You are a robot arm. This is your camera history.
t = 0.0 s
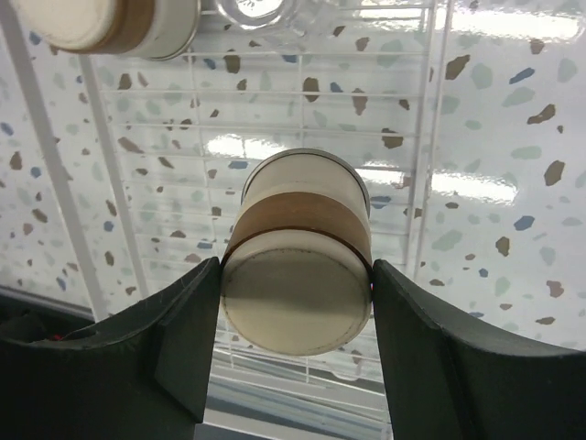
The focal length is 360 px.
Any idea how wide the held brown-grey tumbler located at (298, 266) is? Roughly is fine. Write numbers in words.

Six centimetres.

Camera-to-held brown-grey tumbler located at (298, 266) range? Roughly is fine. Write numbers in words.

Fourteen centimetres.

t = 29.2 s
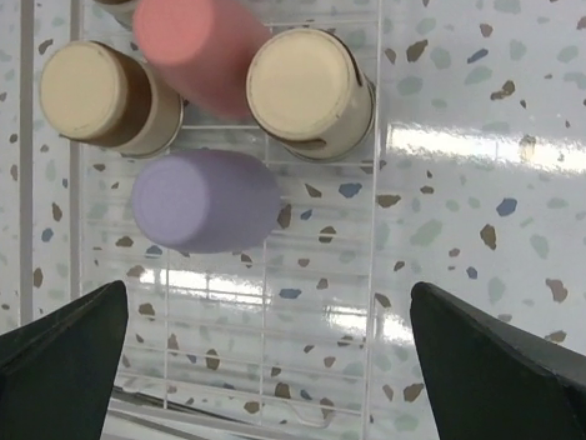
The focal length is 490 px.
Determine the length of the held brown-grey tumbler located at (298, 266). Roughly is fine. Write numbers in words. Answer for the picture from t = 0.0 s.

Eleven centimetres.

